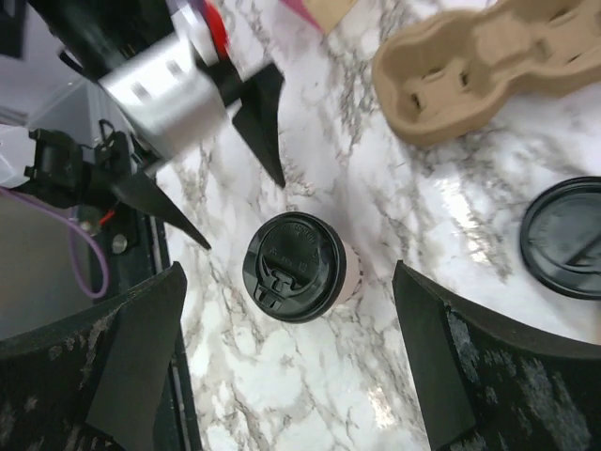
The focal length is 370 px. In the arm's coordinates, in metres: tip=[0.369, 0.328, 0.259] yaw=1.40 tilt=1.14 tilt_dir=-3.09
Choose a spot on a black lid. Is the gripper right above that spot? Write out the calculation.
Black lid: pixel (295, 262)
Where the gripper would land: (401, 295)
Error right in the picture ≈ -0.060 m
Error up in the picture ≈ 0.023 m
Picture right, in the arm's axes = (cos(yaw), sin(yaw)) = (cos(1.40), sin(1.40)) = (0.170, 0.985)
Picture up, in the arm's axes = (-sin(yaw), cos(yaw)) = (-0.985, 0.170)
Move = error right × picture right + error up × picture up = -0.060 × (0.170, 0.985) + 0.023 × (-0.985, 0.170) = (-0.033, -0.055) m
Target = tip + move = (0.369, 0.328) + (-0.033, -0.055) = (0.336, 0.273) m
Length of the move = √((-0.033)² + (-0.055)²) = 0.064 m
Lined up (within 0.02 m)? 0.064 ≥ 0.02, so no
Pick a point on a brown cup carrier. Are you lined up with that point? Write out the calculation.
Brown cup carrier: pixel (449, 69)
Where the gripper would land: (401, 295)
Error right in the picture ≈ 0.066 m
Error up in the picture ≈ 0.213 m
Picture right, in the arm's axes = (cos(yaw), sin(yaw)) = (cos(1.40), sin(1.40)) = (0.170, 0.985)
Picture up, in the arm's axes = (-sin(yaw), cos(yaw)) = (-0.985, 0.170)
Move = error right × picture right + error up × picture up = 0.066 × (0.170, 0.985) + 0.213 × (-0.985, 0.170) = (-0.199, 0.101) m
Target = tip + move = (0.369, 0.328) + (-0.199, 0.101) = (0.170, 0.429) m
Length of the move = √((-0.199)² + 0.101²) = 0.223 m
Lined up (within 0.02 m)? 0.223 ≥ 0.02, so no
